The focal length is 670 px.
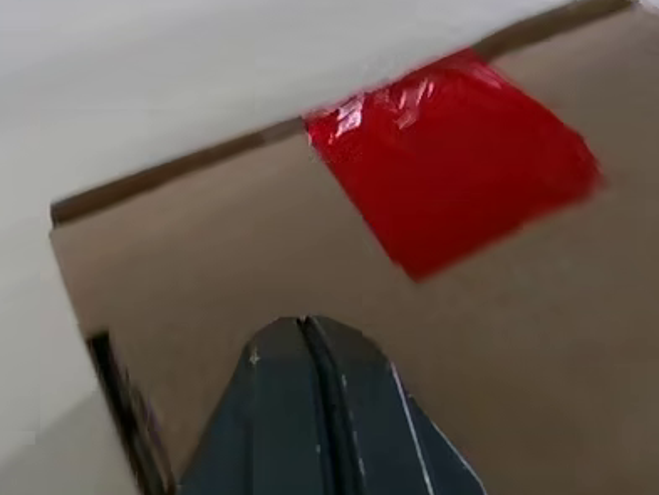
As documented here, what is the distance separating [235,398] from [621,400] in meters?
0.06

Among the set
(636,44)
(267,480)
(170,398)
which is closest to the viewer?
(267,480)

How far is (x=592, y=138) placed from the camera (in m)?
0.13

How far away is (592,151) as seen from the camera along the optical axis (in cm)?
12.5

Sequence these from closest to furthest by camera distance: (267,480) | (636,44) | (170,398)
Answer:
(267,480)
(170,398)
(636,44)

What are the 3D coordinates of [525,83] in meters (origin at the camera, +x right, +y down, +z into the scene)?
(0.038, -0.032, 0.136)

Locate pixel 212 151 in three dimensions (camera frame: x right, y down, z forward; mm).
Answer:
(-23, -19, 131)

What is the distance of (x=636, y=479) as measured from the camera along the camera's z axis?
0.09 m

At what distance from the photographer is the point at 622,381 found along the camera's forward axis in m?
0.10

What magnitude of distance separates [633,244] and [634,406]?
0.03 metres

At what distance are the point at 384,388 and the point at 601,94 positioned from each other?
89 millimetres

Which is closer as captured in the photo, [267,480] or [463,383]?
[267,480]

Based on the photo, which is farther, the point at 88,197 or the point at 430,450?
the point at 88,197

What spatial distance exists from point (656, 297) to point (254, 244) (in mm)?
64

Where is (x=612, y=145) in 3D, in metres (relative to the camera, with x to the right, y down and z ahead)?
(0.050, -0.018, 0.126)

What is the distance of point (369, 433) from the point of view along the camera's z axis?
65 mm

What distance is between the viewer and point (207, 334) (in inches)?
4.19

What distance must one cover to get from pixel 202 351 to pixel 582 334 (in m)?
0.06

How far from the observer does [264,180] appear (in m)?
0.12

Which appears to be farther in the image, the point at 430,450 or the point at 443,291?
the point at 443,291

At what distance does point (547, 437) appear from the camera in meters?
0.09

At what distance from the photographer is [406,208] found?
0.12 metres
